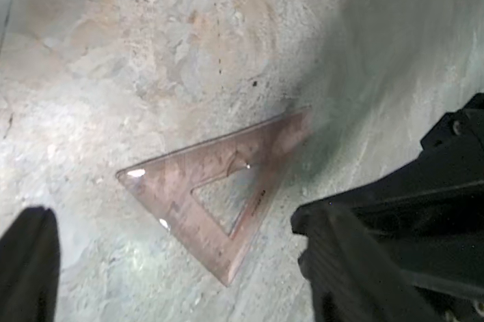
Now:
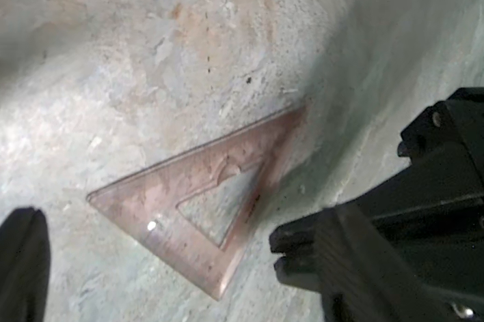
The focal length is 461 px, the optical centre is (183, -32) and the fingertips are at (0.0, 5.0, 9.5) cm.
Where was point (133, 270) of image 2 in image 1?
[154, 247]
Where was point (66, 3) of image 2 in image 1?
[104, 4]
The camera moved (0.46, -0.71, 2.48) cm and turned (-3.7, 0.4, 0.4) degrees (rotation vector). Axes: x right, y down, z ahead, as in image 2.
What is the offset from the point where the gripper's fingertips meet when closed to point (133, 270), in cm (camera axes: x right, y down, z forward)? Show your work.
Same point in image 1: (154, 247)
Lens distortion: small
Without the rotation = (154, 247) rotated by (3.7, -0.4, -0.4) degrees = (154, 208)
Disparity in y = 208 − 270 = -62 px
Pixels from centre = 208 − (-32) = 240 px
Depth = (focal length × move down − pixels from centre × move ahead) / disparity = (461 × (-0.71) − 240 × 2.48) / (-62) = (-327.31 − 595.2) / (-62) = -922.51 / (-62) = 14.9 cm
Right of the camera ≈ -1.6 cm
Down from the camera ≈ 9.2 cm
Offset = (right, down, depth) − fingertips = (-1.6, 9.2, 14.9) − (0.0, 5.0, 9.5) = (-1.6, 4.2, 5.4) cm
Between the fingers? no
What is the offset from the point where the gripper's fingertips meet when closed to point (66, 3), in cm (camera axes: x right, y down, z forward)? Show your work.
Same point in image 1: (104, 4)
Lens distortion: small
Without the rotation = (104, 4) rotated by (3.7, -0.4, -0.4) degrees = (101, -25)
Disparity in x = 101 − 66 = 35 px
Pixels from centre = 101 − 183 = -82 px
Depth = (focal length × move right − pixels from centre × move ahead) / disparity = (461 × 0.46 − (-82) × 2.48) / 35 = (212.06 − (-203.36)) / 35 = 415.42 / 35 = 11.9 cm
Right of the camera = (x − centre x) × depth / focal length = (66 − 183) × 11.9 / 461 = -3.0 cm
Down from the camera = (y − centre y) × depth / focal length = (3 − (-32)) × 11.9 / 461 = 0.9 cm
Offset = (right, down, depth) − fingertips = (-3.0, 0.9, 11.9) − (0.0, 5.0, 9.5) = (-3.0, -4.1, 2.4) cm
Between the fingers? no
